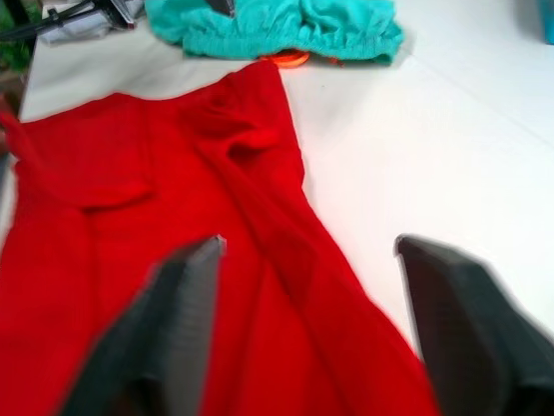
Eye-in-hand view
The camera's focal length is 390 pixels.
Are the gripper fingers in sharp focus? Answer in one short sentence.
No, the gripper fingers look blurry.
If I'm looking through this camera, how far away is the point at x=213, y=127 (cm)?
around 31.6 centimeters
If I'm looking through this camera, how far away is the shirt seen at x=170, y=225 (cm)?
around 24.4 centimeters
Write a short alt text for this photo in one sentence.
Dark gripper fingers reach over red fabric on a white surface, with teal fabric lying behind it.
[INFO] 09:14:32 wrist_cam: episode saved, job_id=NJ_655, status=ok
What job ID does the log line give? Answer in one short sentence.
The job ID is NJ_655.
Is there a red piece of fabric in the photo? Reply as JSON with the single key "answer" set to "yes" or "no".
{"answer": "yes"}
